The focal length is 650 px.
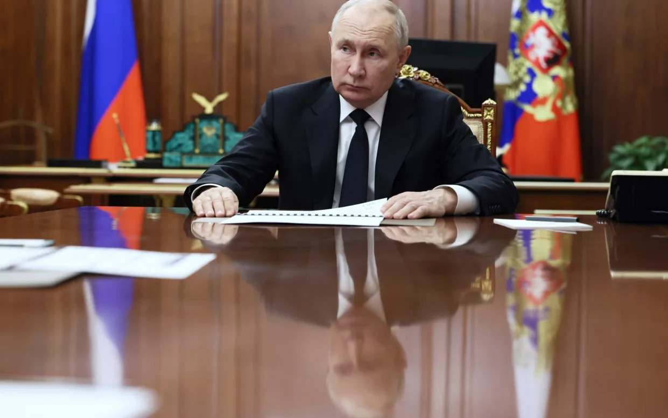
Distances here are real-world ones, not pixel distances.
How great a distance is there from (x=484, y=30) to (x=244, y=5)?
1.96 meters

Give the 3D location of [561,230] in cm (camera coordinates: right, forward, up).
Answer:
(49, 140, -5)

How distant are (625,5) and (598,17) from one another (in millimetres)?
218

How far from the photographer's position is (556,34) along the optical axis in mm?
4734

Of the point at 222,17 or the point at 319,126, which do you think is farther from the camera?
the point at 222,17

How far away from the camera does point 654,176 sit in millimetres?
1617

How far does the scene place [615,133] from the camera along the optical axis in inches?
203

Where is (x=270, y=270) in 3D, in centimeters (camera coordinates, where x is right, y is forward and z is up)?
(-8, 84, -8)

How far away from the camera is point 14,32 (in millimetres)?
5293

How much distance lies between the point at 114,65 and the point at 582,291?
5.03m

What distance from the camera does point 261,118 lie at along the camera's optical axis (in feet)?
7.50

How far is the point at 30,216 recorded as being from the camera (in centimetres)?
150

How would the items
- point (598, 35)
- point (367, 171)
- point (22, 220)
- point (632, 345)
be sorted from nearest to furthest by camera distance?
point (632, 345) < point (22, 220) < point (367, 171) < point (598, 35)

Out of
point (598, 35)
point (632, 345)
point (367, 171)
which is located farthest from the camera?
point (598, 35)

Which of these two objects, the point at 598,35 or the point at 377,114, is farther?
the point at 598,35

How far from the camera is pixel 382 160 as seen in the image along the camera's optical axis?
83.7 inches

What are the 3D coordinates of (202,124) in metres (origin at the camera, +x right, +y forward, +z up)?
(-0.90, 4.44, 0.58)

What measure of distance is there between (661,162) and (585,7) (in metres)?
1.59

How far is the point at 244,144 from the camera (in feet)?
7.31

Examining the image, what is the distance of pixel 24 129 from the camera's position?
544 cm

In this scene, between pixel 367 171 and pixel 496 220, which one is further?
pixel 367 171

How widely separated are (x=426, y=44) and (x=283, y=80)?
2.51 m

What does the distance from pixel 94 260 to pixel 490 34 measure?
483 centimetres
